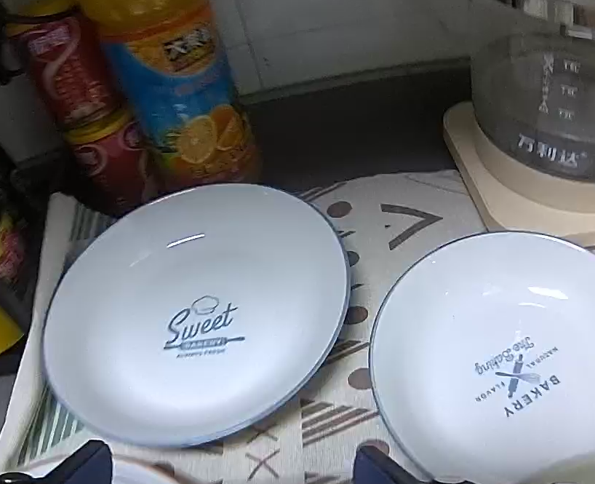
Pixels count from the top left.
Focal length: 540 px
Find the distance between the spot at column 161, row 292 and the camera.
It's about 0.369 m away.
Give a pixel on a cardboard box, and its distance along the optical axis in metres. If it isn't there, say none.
none
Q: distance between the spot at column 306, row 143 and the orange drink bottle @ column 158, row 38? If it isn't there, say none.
That's roughly 0.165 m.
